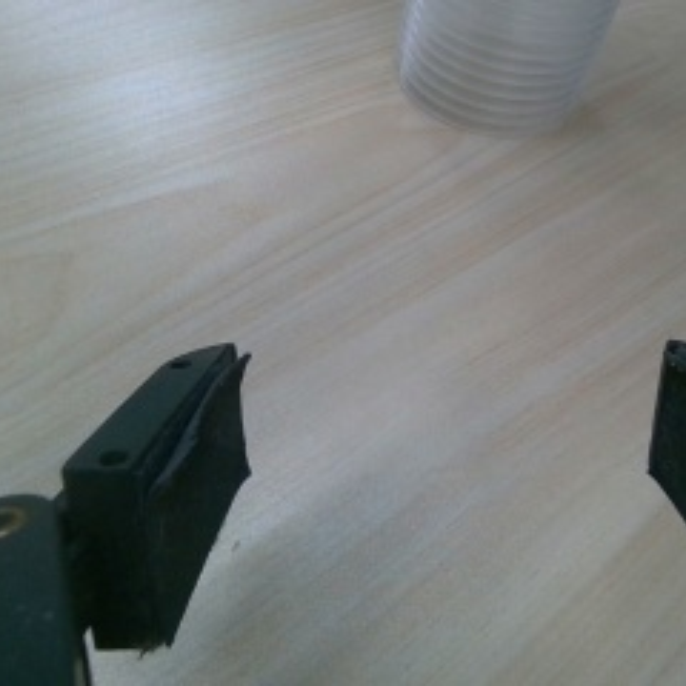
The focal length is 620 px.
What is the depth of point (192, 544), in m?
0.078
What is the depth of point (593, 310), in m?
0.184
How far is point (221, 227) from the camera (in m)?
0.182
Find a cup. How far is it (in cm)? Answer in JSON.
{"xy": [495, 55], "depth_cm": 19.9}
